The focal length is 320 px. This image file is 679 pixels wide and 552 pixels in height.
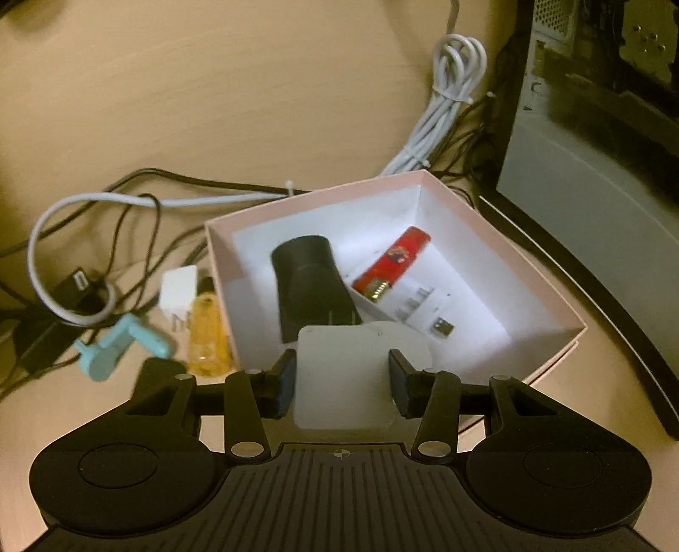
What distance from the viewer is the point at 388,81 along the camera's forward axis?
26.5cm

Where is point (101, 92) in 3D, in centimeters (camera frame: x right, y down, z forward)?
(-18.8, -14.7, 15.9)

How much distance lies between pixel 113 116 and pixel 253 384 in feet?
0.79

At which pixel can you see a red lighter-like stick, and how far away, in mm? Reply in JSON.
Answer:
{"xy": [394, 263], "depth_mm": 250}

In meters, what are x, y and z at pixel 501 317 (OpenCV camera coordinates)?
(0.126, 0.029, 0.227)

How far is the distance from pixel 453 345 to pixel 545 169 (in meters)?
0.18

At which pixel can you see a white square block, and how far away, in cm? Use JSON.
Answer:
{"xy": [342, 381], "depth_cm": 12.4}

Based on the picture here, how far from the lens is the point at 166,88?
187 millimetres

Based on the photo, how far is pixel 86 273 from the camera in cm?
24.8

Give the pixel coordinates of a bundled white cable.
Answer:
(440, 110)

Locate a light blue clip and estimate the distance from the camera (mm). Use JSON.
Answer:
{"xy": [122, 348], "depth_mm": 210}

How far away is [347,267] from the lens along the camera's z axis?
26.3 cm

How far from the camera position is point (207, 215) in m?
0.28

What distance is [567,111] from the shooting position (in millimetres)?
232

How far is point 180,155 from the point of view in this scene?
0.23 metres

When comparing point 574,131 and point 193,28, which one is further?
point 574,131

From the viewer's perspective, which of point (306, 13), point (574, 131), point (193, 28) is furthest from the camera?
point (574, 131)

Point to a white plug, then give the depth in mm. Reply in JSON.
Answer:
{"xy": [180, 292], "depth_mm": 233}

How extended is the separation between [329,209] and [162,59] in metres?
0.19

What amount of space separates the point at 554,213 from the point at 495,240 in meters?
0.10

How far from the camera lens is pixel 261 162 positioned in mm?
273

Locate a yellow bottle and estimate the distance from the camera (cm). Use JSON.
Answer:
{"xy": [206, 335], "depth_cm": 20.4}

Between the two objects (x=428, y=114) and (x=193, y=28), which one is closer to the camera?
(x=193, y=28)
